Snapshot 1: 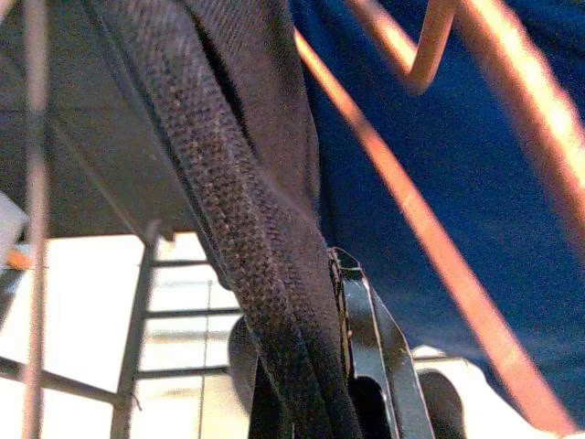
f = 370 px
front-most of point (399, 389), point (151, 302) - Point (399, 389)
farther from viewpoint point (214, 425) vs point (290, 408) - Point (214, 425)
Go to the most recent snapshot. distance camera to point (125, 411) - 0.714 m
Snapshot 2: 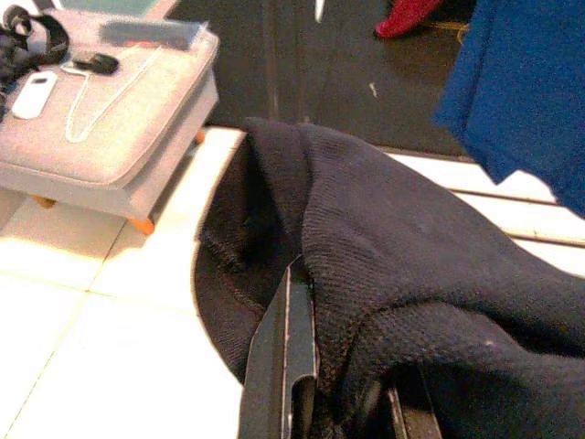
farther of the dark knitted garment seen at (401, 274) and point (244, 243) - Point (244, 243)
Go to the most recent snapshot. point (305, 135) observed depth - 0.134 m
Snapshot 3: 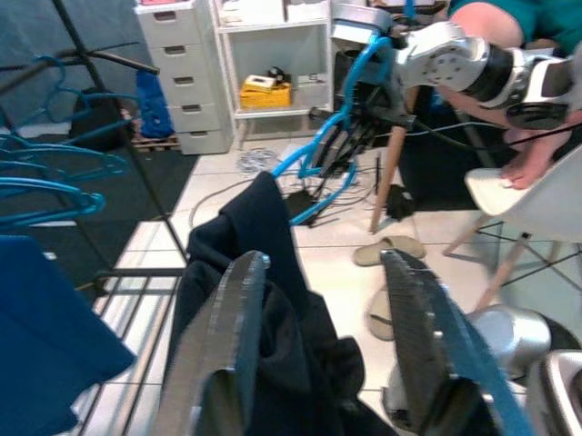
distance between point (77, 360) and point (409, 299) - 0.607 m
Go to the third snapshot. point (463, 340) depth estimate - 0.071 m
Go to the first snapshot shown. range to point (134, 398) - 0.724 m
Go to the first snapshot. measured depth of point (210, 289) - 0.842 m
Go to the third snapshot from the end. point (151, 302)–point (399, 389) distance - 0.842 m
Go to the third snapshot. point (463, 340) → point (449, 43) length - 0.357 m
